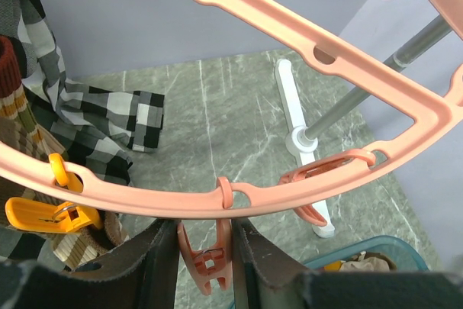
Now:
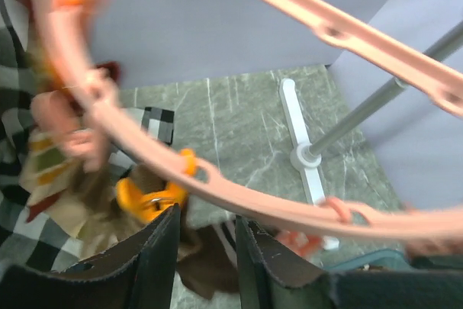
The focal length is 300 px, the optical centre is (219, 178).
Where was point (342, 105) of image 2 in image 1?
[342, 87]
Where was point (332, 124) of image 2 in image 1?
[330, 107]
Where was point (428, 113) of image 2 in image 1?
hidden
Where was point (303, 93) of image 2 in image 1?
[301, 74]
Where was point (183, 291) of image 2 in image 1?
hidden
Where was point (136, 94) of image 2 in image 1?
[125, 77]
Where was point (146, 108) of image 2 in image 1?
[134, 92]
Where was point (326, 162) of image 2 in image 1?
[323, 146]
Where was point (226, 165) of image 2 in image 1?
[219, 151]
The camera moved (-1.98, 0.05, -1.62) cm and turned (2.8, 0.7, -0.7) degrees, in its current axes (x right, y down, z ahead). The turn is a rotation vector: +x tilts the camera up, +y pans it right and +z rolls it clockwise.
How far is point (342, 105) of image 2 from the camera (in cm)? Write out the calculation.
Same point in image 1: (342, 87)
Lens distortion: small
Corrected for the turn = (342, 87) rotated by (-2.8, -0.7, 0.7) degrees = (337, 105)
Shift in x = 337 - 342 = -5 px, too small to triangulate
Estimated depth ≈ 71.7 cm
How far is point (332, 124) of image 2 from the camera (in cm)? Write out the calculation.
Same point in image 1: (330, 107)
Lens distortion: small
Corrected for the turn = (330, 107) rotated by (-2.8, -0.7, 0.7) degrees = (326, 124)
Shift in x = 326 - 332 = -6 px, too small to triangulate
Estimated depth ≈ 68.2 cm
